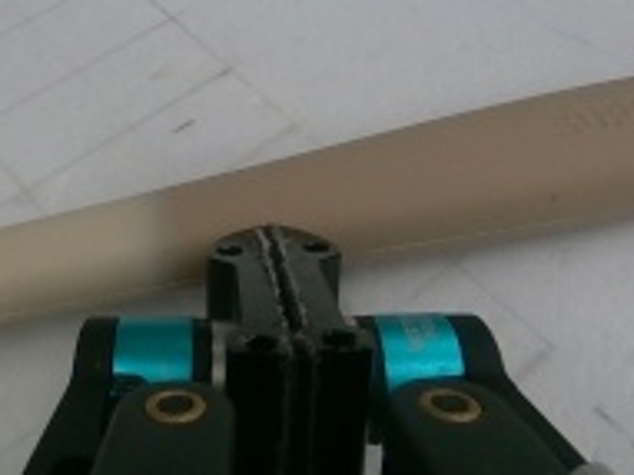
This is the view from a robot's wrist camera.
the spot at <506, 68> → the beige plastic slotted spoon at <154, 257> length (centimetres): 9.0
depth reading for the beige plastic slotted spoon at <154, 257> (centimetres): 9.2
the spot at <204, 161>/the spot at <277, 390> farther from lens: spot at <204, 161>
sensor-to-spot at <615, 443> distance (centimetres): 11.0
camera range to the spot at <54, 141> (centimetres): 13.0
closer to viewer the spot at <317, 277> vs the spot at <506, 68>: spot at <317, 277>
the spot at <194, 380> depth estimate (centimetres): 7.1
Euclidean distance the spot at <277, 390> to the spot at <54, 141> (centimetres): 8.2
